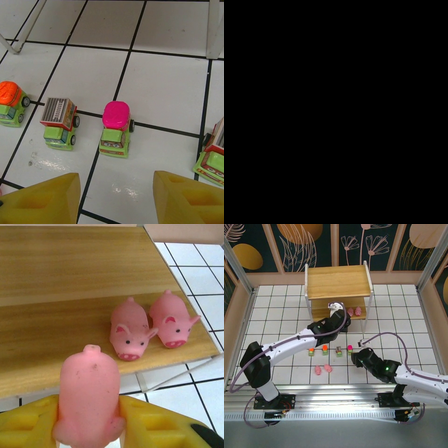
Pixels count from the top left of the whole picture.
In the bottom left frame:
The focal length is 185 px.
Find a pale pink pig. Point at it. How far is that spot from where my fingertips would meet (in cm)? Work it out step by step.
Where the fingertips would meet: at (89, 404), depth ≈ 9.4 cm
Pale pink pig: at (89, 385), depth ≈ 8.1 cm
Ahead = object depth - fingertip depth = 8.1 - 9.4 = -1.3 cm
Right of the fingertips ≈ 0.0 cm
Down from the fingertips ≈ -1.3 cm
Distance = sqrt(ahead^2 + right^2 + down^2) = sqrt((-1.3)^2 + 0.0^2 + (-1.3)^2) = 1.8 cm
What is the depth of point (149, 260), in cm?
22.2
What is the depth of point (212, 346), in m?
0.17
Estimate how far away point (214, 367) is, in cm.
35.5
